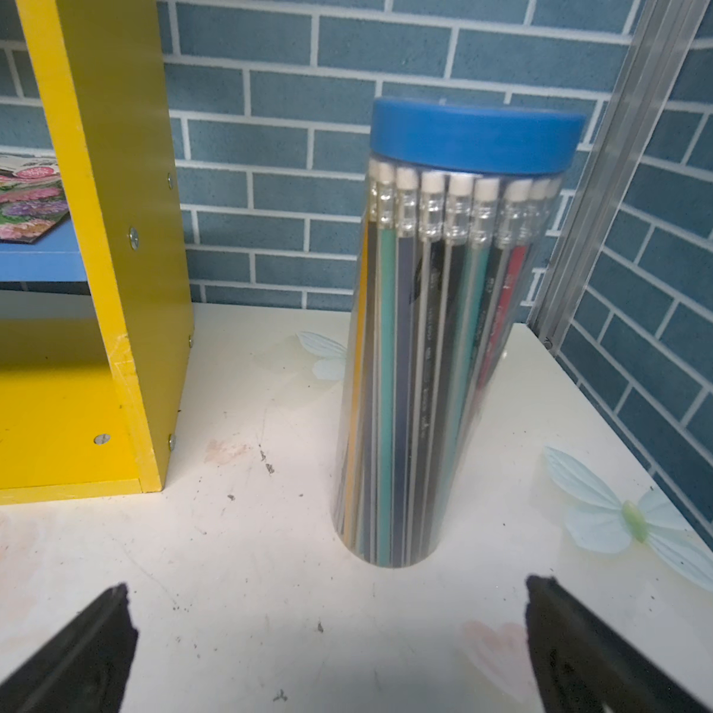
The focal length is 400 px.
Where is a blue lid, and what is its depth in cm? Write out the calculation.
Position in the image: (477, 138)
Edge pixels: (371, 130), (576, 146)
Size in pixels = √((576 − 371)² + (146 − 130)²) = 206 px
Actual size ≈ 6.1 cm
Depth = focal length × actual size ÷ size in pixels = 400 × 6.1 ÷ 206 = 11.8 cm
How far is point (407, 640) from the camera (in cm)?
19.8
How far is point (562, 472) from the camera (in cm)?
29.5
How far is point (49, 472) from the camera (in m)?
0.25
